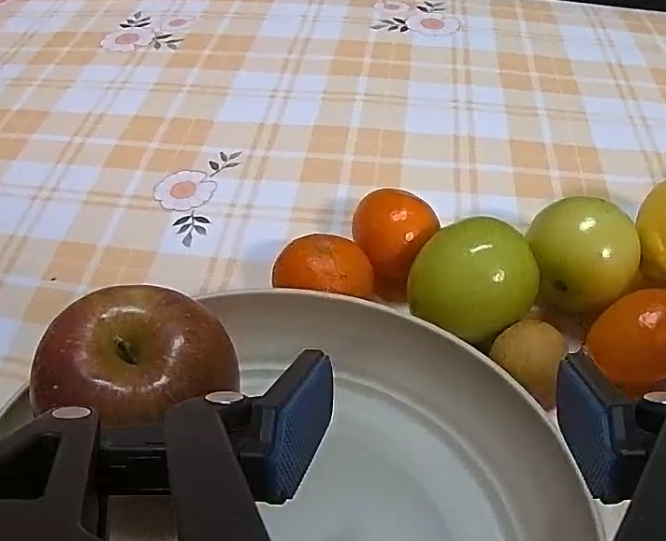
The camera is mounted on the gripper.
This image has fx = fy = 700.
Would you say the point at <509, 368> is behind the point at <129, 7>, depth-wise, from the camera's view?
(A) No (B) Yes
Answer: A
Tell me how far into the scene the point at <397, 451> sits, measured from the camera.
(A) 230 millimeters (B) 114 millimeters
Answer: A
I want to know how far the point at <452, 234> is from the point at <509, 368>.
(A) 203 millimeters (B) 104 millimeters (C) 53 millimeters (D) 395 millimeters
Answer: C
